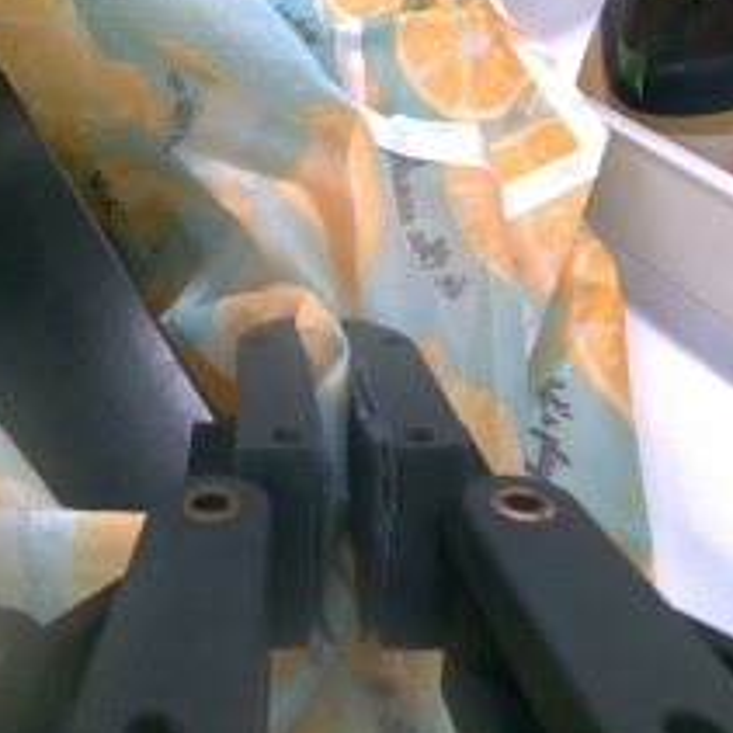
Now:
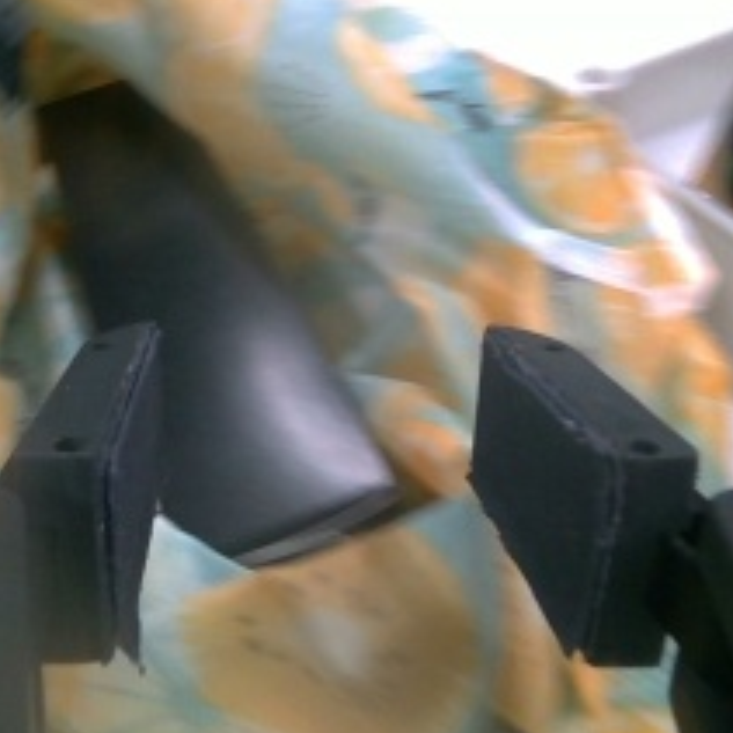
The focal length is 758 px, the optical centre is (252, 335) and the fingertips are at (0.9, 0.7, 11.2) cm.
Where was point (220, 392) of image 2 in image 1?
[57, 374]
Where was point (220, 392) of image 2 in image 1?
[57, 374]
